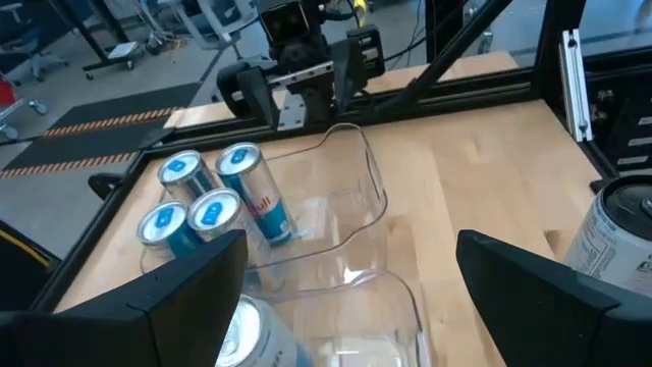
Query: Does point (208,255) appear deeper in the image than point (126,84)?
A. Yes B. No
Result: B
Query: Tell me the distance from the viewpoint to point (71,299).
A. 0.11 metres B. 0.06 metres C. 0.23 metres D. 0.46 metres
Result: D
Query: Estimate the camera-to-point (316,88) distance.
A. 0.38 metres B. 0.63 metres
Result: A
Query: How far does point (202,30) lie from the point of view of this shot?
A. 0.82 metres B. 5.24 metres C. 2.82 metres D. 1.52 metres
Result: C
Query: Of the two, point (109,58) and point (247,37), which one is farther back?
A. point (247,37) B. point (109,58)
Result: B
